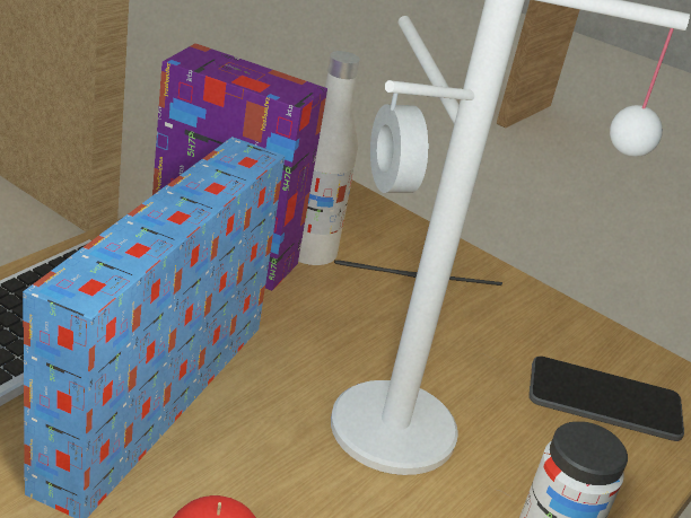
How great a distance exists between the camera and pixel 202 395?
0.94 meters

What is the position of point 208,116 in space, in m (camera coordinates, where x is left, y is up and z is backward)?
(0.133, 0.138, -1.022)

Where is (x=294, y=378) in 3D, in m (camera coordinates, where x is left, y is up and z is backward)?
(0.048, -0.112, -0.977)

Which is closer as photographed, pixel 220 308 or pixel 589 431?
pixel 589 431

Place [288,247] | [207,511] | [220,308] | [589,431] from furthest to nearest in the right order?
1. [288,247]
2. [220,308]
3. [589,431]
4. [207,511]

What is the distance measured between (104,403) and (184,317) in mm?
112

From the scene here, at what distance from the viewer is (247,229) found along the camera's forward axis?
90.4cm

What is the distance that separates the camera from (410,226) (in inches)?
49.21

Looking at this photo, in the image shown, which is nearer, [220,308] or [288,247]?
[220,308]

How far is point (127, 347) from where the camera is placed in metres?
0.76

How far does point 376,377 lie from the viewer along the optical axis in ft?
3.28

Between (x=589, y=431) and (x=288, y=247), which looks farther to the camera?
(x=288, y=247)

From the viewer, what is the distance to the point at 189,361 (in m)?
0.88

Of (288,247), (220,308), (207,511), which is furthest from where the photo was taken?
(288,247)

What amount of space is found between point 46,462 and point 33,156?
1.74m

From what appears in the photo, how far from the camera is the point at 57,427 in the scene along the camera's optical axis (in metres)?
0.75

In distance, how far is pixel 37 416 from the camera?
0.76 metres

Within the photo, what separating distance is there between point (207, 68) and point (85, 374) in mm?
402

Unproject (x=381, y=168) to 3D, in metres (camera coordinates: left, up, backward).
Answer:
(-0.024, 0.061, -0.710)

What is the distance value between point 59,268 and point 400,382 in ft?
1.02

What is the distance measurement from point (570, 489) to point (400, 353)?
0.19m

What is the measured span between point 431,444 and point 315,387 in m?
0.13

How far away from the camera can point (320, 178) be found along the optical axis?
3.564 feet
